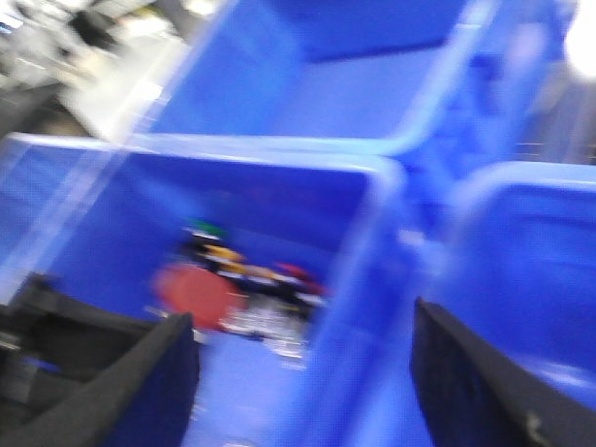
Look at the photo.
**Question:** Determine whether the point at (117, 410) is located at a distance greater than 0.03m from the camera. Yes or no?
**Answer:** Yes

